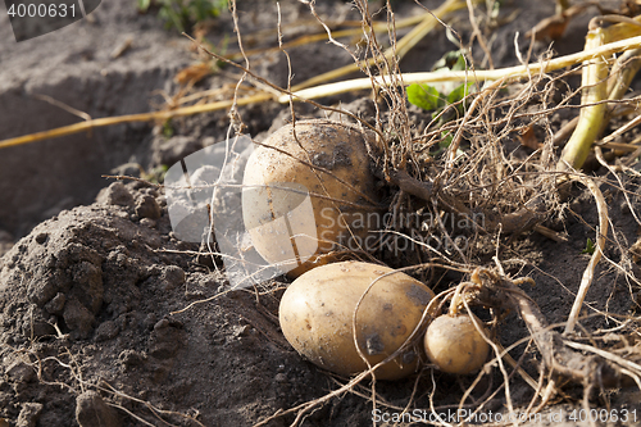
Is the potato located at (309, 194) more than 40 millimetres in width? -> Yes
The potato located at (309, 194) — depth? [millimetres] Roughly is fine. -> 433
How far is the dried plant stem located at (595, 254) from where the picture was taken? [millimetres] Roughly is fine. -> 396
